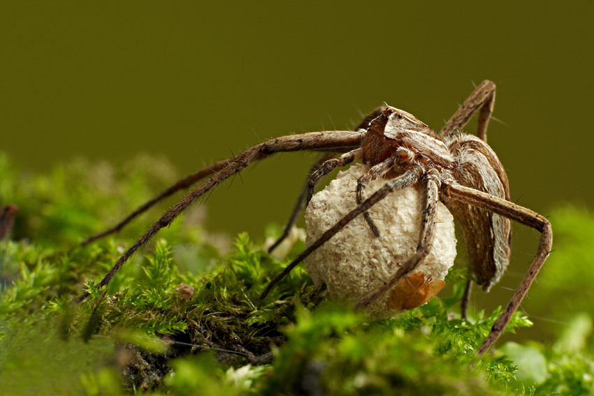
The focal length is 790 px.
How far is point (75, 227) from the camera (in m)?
0.073
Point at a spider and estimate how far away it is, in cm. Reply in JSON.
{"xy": [400, 167], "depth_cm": 5.0}
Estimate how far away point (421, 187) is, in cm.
4.9
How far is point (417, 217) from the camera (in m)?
0.047
